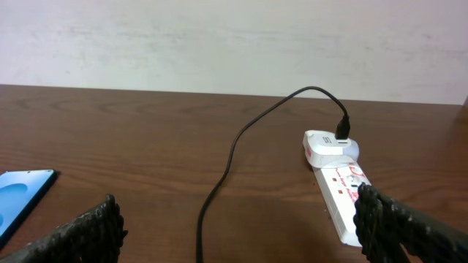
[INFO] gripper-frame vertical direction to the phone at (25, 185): down
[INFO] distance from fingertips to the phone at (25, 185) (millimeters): 355
